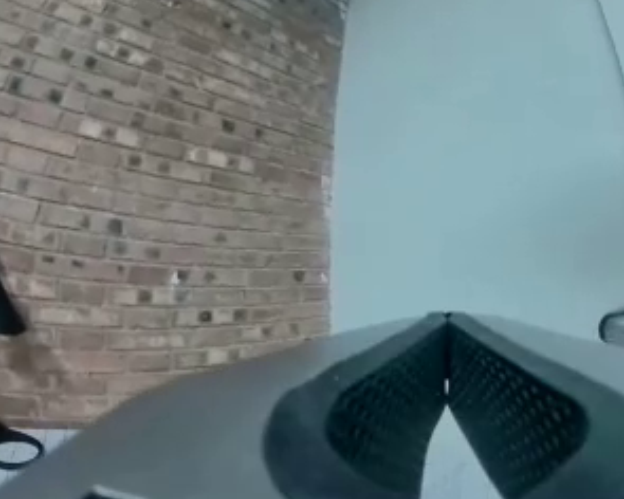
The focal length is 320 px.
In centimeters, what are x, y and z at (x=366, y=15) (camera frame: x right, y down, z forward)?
(17.2, -101.7, 117.0)

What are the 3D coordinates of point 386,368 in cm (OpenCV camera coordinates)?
(1.7, 3.1, 8.2)

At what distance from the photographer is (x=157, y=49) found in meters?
0.911

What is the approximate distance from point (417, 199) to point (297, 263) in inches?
19.59

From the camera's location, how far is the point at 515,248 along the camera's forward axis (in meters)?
0.652

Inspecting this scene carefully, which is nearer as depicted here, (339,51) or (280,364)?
(280,364)

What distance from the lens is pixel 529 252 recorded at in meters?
0.620

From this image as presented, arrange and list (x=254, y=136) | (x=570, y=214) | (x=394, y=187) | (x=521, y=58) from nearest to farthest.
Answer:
(x=570, y=214) → (x=521, y=58) → (x=394, y=187) → (x=254, y=136)

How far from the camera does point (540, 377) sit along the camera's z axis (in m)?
0.062

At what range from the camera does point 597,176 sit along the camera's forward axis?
0.474 metres

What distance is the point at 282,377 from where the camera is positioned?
0.081 metres

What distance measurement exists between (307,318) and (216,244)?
1.341ft

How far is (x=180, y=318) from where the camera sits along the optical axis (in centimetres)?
99.6

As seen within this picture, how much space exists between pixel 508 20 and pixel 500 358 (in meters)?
0.981

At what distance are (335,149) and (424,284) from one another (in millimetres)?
672

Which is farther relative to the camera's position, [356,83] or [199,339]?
[356,83]

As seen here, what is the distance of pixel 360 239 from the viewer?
112.4 centimetres

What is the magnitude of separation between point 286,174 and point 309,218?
182 millimetres

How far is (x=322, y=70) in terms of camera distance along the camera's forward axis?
123.8 cm

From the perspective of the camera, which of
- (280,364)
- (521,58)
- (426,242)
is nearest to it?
(280,364)

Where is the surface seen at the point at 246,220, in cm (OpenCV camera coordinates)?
(-21.2, -8.8, 109.9)

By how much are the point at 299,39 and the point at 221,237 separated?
2.740 ft
